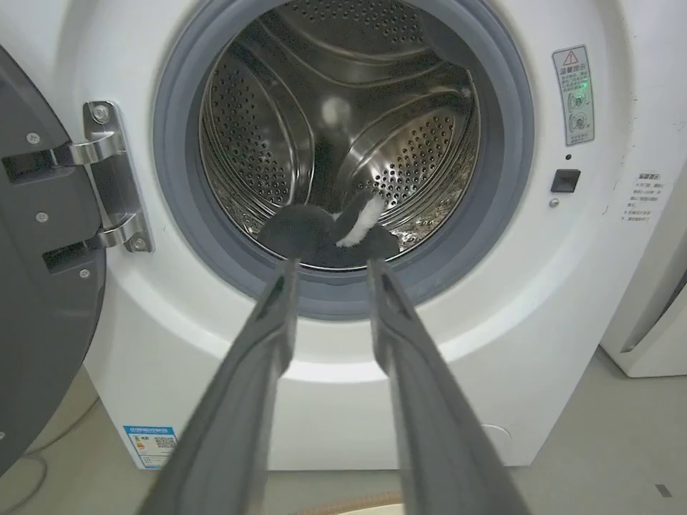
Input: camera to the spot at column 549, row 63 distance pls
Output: Its depth is about 27.6cm.
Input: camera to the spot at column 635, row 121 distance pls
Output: Its depth is about 28.2cm.
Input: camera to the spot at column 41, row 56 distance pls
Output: Its depth is about 24.7cm.
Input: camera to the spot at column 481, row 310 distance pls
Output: Its depth is about 40.7cm.
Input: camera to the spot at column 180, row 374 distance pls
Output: Its depth is about 42.0cm.
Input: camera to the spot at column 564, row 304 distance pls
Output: Its depth is about 37.8cm.
